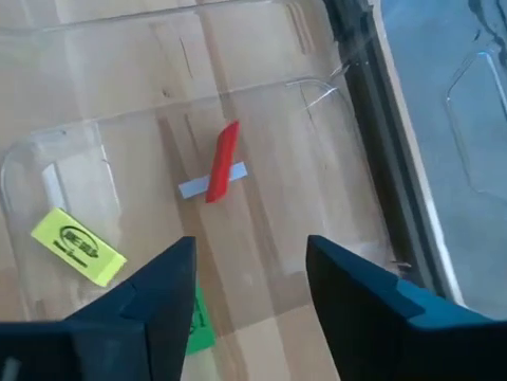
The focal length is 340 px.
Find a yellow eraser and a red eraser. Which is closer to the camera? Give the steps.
Yellow eraser: pixel (77, 247), depth ≈ 19.0 cm
Red eraser: pixel (222, 160), depth ≈ 21.9 cm
Depths: 19.0 < 21.9
Answer: yellow eraser
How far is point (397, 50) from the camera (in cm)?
25.7
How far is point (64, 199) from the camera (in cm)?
19.9
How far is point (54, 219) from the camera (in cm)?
18.9
